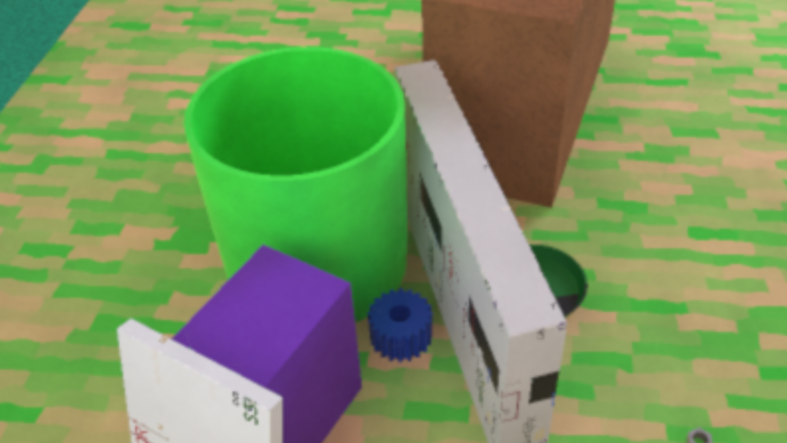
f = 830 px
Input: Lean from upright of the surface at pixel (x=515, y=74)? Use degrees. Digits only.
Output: 0
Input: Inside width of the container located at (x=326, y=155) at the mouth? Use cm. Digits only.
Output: 12.1
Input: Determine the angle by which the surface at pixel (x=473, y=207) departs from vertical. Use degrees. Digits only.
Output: 90
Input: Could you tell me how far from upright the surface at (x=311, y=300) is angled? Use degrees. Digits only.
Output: 90
